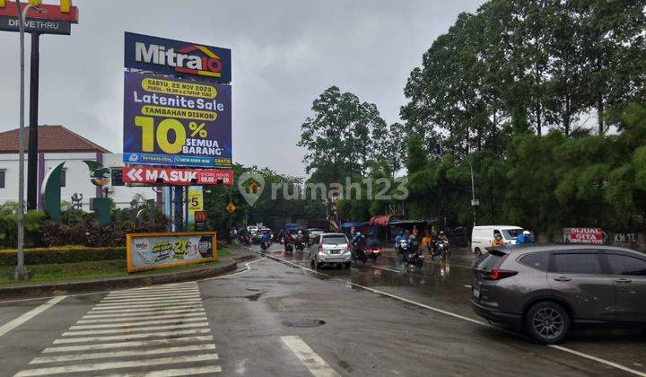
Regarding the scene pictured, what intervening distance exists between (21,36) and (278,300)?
1317 cm

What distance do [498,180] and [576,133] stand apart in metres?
6.42

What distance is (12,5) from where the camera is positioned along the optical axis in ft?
96.3

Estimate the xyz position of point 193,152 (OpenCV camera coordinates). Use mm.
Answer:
(-6573, -1842, 25203)

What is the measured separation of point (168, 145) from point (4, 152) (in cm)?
3904

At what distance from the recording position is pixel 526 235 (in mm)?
17438

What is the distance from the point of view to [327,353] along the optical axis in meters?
7.27

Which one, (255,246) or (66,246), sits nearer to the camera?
(66,246)

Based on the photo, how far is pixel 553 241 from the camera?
31.4m

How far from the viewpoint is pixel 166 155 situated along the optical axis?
80.1 ft

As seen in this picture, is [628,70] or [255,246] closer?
[628,70]

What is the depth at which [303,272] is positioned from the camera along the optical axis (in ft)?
69.3

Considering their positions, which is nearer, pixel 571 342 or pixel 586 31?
pixel 571 342

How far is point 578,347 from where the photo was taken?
303 inches

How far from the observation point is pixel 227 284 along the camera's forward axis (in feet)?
55.8

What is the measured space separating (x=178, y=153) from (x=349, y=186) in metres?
37.1

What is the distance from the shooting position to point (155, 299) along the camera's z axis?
13.5 m

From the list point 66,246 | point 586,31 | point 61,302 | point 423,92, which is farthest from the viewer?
point 423,92

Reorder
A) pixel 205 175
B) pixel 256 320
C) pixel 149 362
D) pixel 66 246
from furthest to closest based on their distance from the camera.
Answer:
pixel 205 175
pixel 66 246
pixel 256 320
pixel 149 362

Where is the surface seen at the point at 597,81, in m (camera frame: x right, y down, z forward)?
(17.26, -6.73, 31.20)

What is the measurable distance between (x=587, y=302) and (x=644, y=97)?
23.3 metres

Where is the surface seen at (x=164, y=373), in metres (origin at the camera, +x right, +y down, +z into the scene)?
(-2.03, 2.38, 6.38)

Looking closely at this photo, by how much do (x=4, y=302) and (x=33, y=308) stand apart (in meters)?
2.32
